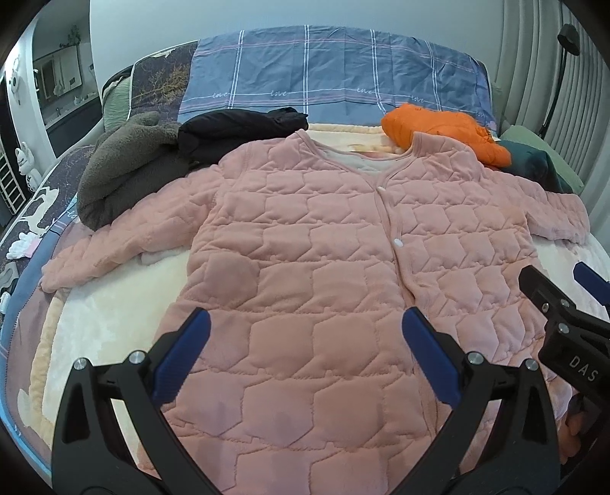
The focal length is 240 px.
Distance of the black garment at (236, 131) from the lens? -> ~35.0 cm.
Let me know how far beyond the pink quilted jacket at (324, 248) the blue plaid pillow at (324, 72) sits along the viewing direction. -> ~58.4 cm.
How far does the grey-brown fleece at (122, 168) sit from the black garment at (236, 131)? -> ~21.3 cm.
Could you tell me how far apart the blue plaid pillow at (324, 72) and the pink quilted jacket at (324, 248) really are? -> ~94.8 cm.
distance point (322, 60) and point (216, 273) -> ~104.8 cm.
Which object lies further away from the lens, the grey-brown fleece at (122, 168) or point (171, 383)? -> The grey-brown fleece at (122, 168).
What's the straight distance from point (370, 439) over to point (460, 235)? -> ~25.2 cm.
